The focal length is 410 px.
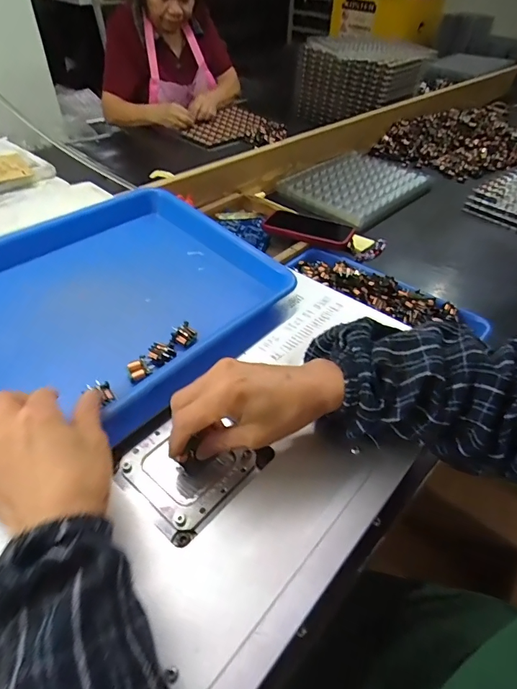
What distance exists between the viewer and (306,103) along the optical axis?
142.4 centimetres

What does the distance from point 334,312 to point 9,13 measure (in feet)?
6.056

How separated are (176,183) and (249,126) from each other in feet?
1.977

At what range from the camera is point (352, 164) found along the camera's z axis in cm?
107.4

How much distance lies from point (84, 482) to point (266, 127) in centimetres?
132.7

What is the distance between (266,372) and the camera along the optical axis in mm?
273

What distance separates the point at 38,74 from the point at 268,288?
184.4 centimetres

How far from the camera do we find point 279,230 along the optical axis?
0.760 metres

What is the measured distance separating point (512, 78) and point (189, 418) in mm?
2099

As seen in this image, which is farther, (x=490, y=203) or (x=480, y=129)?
(x=480, y=129)

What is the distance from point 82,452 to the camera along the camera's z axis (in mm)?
233

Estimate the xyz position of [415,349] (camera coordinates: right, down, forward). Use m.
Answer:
(0.117, 0.004, 0.301)

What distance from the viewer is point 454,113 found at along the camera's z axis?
1243 millimetres

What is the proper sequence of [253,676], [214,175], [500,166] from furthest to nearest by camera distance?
[500,166]
[214,175]
[253,676]

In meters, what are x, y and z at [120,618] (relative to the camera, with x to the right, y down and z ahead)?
(-0.063, 0.125, 0.185)

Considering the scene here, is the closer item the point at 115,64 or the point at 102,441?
the point at 102,441

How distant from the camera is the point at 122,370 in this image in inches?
19.88

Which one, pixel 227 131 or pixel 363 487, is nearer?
pixel 363 487

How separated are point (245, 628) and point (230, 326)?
236 mm

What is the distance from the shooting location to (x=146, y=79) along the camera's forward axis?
132.2 cm

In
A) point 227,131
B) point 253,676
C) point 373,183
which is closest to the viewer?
point 253,676

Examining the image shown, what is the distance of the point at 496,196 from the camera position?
0.922m

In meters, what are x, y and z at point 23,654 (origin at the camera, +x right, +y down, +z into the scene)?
(-0.097, 0.127, 0.167)
